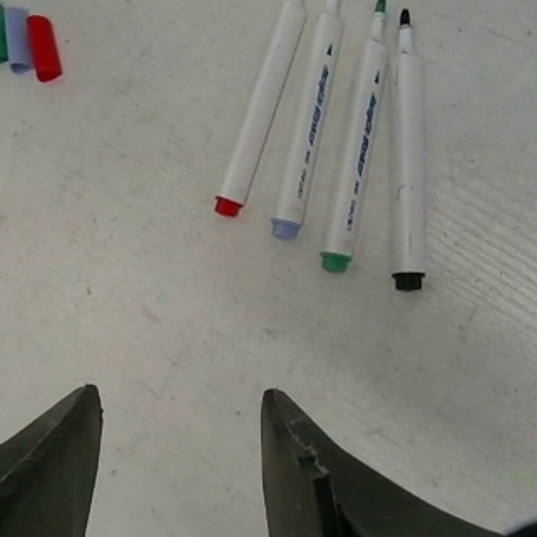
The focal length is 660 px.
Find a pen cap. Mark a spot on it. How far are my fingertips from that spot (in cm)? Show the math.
Where the fingertips would meet: at (178, 405), depth ≈ 14.9 cm
Pen cap: at (40, 29), depth ≈ 32.8 cm
Forward = object depth - fingertip depth = 32.8 - 14.9 = 17.9 cm
Right of the fingertips ≈ -7.7 cm
Down from the fingertips ≈ -16.9 cm
Straight-line distance = √(forward² + right² + down²) = √(17.9² + (-7.7)² + (-16.9)²) = 25.8 cm
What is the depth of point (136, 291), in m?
0.32
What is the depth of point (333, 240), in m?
0.27
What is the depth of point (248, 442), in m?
0.29
